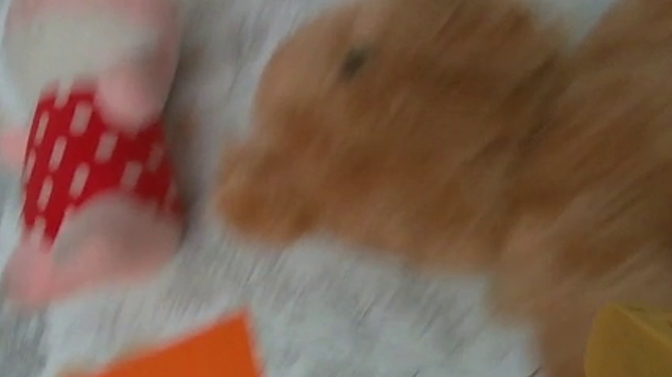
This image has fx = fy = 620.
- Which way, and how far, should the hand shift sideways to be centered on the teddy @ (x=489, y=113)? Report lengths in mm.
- 61 millimetres to the right.
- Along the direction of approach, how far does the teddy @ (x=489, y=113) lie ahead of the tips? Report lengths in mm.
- About 99 millimetres.
